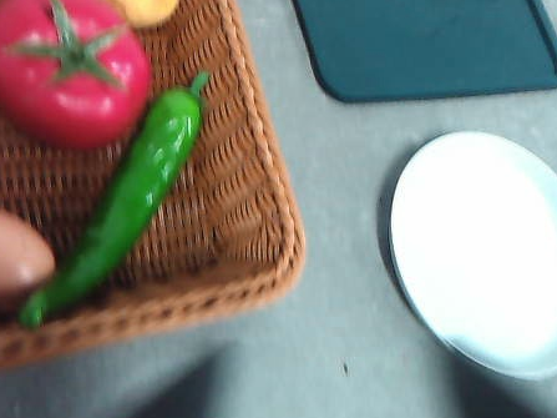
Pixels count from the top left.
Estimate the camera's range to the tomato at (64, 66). 29.1 cm
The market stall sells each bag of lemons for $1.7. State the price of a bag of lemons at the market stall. A bag of lemons costs $1.7.
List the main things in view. Basket, tomato, green chilli, white plate, dark board, egg-like object, yellow item
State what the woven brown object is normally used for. It is normally used for holding or carrying things such as food.
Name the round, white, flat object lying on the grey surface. A plate
